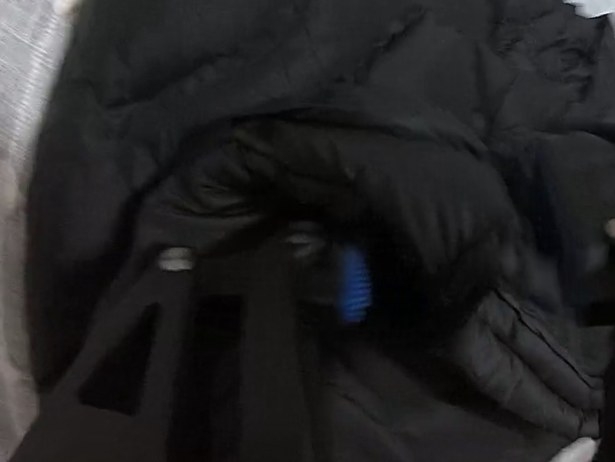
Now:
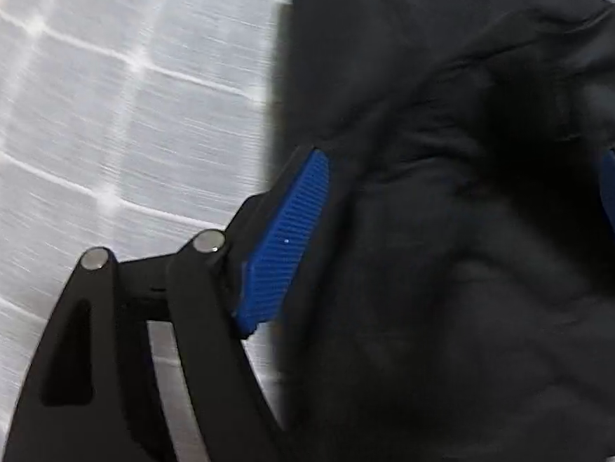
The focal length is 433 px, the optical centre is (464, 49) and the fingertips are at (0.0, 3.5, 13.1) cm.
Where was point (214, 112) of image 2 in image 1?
[5, 0]
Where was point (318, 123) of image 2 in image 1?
[107, 77]
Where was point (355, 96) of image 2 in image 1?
[180, 45]
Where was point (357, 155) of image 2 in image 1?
[155, 145]
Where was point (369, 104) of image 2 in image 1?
[196, 65]
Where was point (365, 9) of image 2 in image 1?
out of view
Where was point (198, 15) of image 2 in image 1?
out of view
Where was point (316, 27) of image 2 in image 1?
out of view
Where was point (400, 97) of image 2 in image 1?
[245, 66]
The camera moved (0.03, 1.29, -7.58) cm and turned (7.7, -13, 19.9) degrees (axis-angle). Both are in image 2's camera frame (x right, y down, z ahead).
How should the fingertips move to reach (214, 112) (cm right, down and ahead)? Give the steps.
In image 1: (5, 0)
Lens distortion: too large to triangulate
Depth by eye ≈ 17.5 cm
Right of the camera ≈ -11.6 cm
Down from the camera ≈ 2.9 cm
Offset = (right, down, depth) - fingertips = (-11.6, 2.9, 17.5) - (0.0, 3.5, 13.1) = (-11.6, -0.6, 4.4) cm
Between the fingers? no
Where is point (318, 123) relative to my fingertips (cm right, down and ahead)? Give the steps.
In image 1: (107, 77)
Lens distortion: too large to triangulate
Depth by eye ≈ 18.8 cm
Right of the camera ≈ -6.7 cm
Down from the camera ≈ 3.4 cm
Offset = (right, down, depth) - fingertips = (-6.7, 3.4, 18.8) - (0.0, 3.5, 13.1) = (-6.7, -0.1, 5.7) cm
Between the fingers? no
